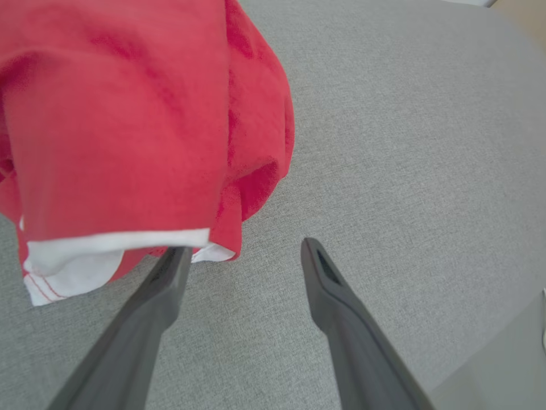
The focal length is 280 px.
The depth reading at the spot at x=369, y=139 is 25.2 cm.
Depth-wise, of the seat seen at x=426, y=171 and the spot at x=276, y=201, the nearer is the spot at x=276, y=201.
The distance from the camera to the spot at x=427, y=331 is 20.2 cm.
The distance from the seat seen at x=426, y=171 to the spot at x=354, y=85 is 10.2 cm.
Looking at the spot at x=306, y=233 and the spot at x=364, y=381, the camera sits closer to the spot at x=364, y=381.
